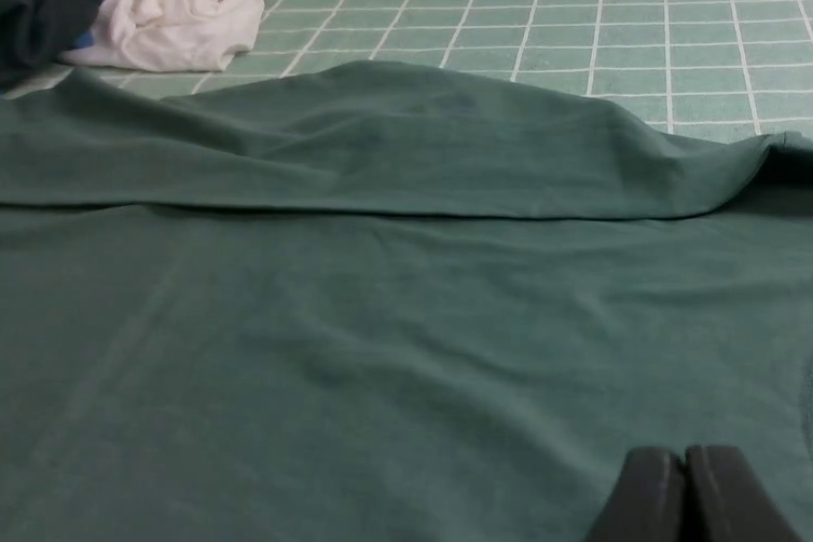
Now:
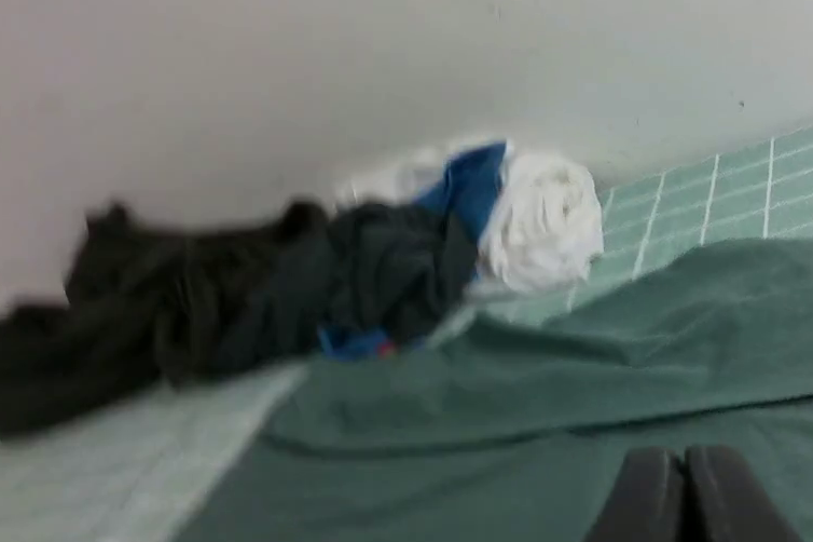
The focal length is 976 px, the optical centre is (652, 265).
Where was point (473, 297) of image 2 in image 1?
[78, 61]
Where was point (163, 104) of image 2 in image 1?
out of view
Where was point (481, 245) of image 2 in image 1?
[104, 5]
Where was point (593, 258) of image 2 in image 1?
[238, 50]
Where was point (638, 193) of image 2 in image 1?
[312, 5]
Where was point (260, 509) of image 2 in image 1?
out of view
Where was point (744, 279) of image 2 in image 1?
[404, 97]
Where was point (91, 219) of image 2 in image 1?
out of view
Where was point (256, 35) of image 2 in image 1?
out of view
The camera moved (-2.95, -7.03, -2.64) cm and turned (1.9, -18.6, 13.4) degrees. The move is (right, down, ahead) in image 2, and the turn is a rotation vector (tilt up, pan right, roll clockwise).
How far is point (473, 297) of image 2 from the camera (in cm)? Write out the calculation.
Match in image 1: (78, 61)
Lens distortion: small
Corrected for the turn = (78, 61) rotated by (-1.9, 18.6, -13.4) degrees = (423, 204)
Disparity in y = 204 - 297 = -93 px
Pixels from centre = 204 - 265 = -61 px
Depth = (focal length × move down - pixels from centre × move ahead) / disparity = (976 × (-7.03) - (-61) × (-2.64)) / (-93) = (-6861.28 - 161.04) / (-93) = -7022.32 / (-93) = 75.5 cm
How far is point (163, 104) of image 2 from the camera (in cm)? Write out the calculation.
Match in image 1: out of view, so can't triangulate
Depth by eye ≈ 84.8 cm
